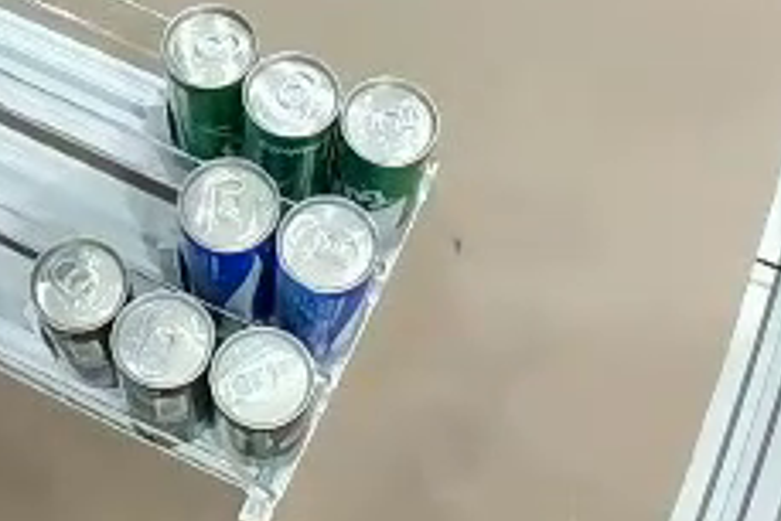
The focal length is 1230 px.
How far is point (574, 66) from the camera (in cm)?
80.5
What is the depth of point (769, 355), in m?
0.861
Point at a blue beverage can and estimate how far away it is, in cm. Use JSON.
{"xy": [329, 240], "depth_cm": 60.4}
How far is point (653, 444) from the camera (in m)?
0.701
